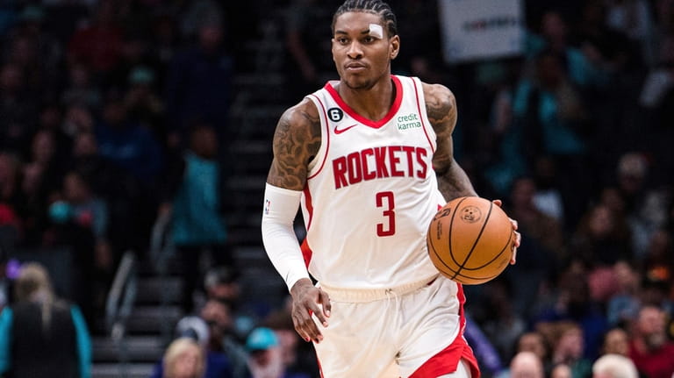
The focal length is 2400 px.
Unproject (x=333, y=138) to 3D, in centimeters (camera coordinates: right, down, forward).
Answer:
(-1, -25, 1169)

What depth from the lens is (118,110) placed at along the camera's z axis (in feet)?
88.8

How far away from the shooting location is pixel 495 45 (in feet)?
81.1

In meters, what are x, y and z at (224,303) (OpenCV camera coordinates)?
(-1.04, 1.06, 22.12)

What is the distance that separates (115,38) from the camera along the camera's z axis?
30.1m

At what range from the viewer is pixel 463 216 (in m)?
11.4

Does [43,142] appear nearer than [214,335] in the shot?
No

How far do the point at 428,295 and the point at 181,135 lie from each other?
14.8 m

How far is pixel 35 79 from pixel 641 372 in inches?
481

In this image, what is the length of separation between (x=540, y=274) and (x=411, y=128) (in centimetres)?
1178

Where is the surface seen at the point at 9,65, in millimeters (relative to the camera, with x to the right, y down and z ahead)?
(-4060, -1533, 29750)

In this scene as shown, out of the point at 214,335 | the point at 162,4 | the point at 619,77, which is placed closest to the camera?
the point at 214,335

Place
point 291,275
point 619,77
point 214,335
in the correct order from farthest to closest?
point 619,77 > point 214,335 > point 291,275

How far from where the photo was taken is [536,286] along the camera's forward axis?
23594 mm

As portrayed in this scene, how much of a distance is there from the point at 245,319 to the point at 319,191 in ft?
36.9

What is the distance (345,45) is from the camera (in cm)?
1169

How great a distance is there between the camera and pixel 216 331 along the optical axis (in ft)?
70.0

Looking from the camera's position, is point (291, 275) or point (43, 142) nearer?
point (291, 275)

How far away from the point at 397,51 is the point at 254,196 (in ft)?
54.1

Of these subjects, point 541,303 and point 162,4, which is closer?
point 541,303

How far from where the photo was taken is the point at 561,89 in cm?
2497

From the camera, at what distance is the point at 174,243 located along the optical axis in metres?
25.4

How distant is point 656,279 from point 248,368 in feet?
12.2
